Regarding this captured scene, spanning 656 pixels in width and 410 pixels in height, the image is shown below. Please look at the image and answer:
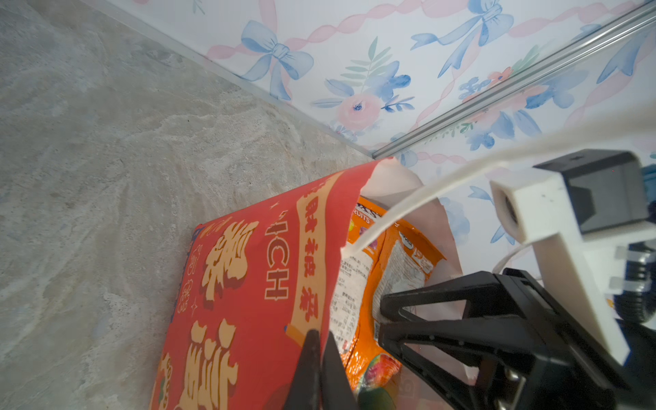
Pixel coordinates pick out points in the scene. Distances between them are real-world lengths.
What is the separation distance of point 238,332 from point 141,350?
0.675 feet

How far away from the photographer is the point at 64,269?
21.3 cm

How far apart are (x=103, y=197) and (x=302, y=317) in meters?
0.284

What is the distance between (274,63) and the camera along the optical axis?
0.456 meters

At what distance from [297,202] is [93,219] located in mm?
255

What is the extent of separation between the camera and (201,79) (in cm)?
37.7

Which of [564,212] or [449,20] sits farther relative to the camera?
[449,20]

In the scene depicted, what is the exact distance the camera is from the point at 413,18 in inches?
16.78

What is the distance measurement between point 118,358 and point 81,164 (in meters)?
0.190

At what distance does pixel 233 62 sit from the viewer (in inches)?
17.16

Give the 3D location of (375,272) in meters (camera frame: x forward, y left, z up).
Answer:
(0.173, -0.039, -0.044)

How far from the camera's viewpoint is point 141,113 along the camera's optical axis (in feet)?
0.975

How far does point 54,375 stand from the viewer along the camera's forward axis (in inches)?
7.58

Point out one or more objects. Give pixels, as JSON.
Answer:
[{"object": "white cord handle", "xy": [425, 191]}]

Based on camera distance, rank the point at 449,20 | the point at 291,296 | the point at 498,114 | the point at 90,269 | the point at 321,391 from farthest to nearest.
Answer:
the point at 498,114 > the point at 449,20 > the point at 90,269 > the point at 291,296 > the point at 321,391

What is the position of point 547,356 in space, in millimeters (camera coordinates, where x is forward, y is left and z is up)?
(107, -105, -64)

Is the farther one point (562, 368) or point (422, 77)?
point (422, 77)

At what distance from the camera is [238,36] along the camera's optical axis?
15.62 inches
